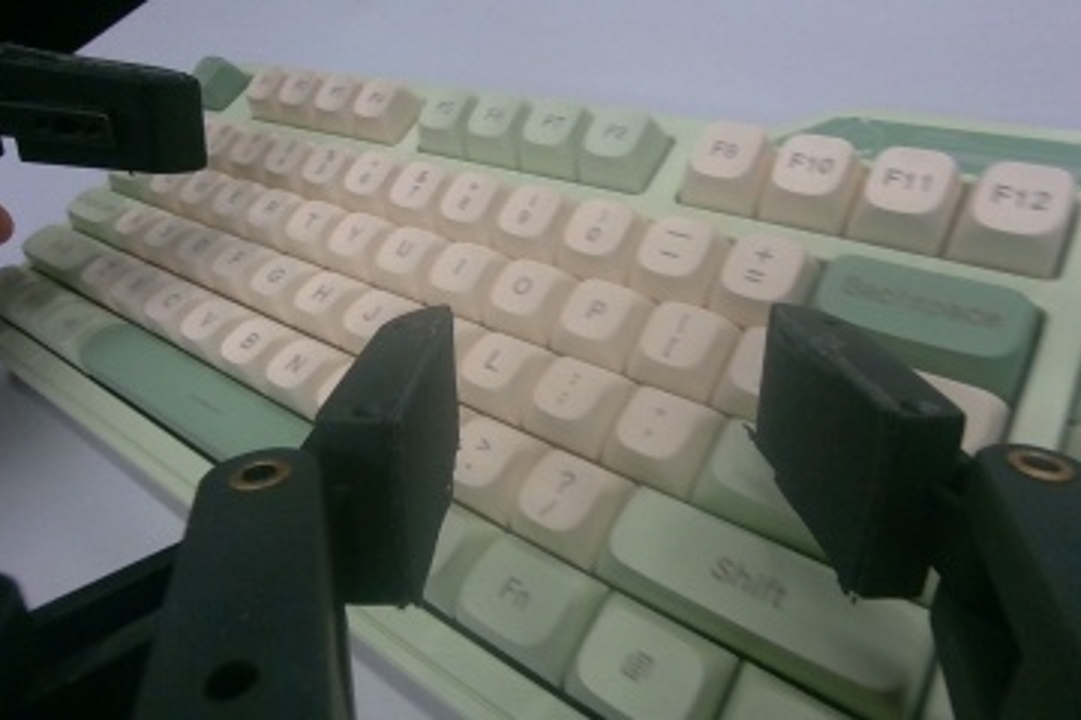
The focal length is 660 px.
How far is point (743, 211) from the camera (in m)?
0.143
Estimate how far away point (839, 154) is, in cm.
13.2
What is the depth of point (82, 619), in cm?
6.2
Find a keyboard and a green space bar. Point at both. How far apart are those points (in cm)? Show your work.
Keyboard: at (611, 232), depth ~ 14.3 cm
Green space bar: at (196, 400), depth ~ 15.7 cm
Difference across the image ~ 10.6 cm
Depth difference = 15.7 - 14.3 = 1.4 cm
Total distance = sqrt(difference across the image**2 + depth difference**2) = sqrt(10.6**2 + 1.4**2) = 10.7 cm
